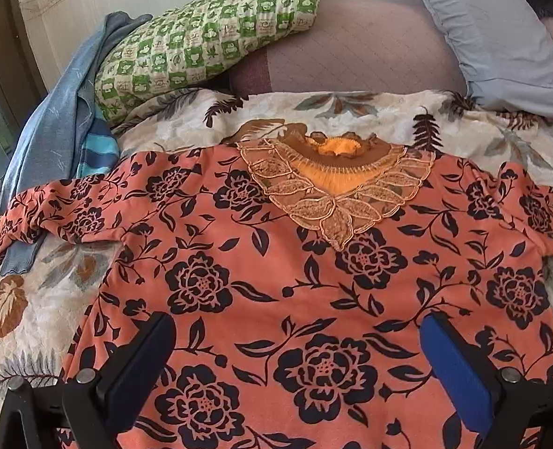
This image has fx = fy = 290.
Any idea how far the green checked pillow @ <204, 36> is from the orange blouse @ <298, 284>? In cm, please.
50.0
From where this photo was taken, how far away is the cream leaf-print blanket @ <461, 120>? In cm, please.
44.7
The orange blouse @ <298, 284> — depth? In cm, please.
26.1
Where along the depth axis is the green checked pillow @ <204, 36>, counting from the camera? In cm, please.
46.5
